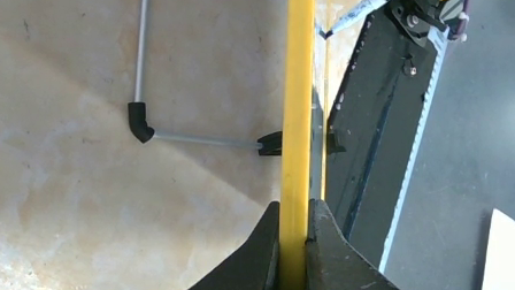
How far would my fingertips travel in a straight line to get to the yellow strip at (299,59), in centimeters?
5.2 cm
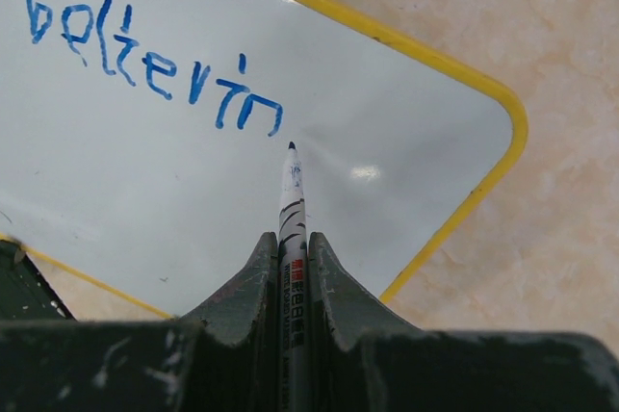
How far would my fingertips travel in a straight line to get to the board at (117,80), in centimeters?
13.6 cm
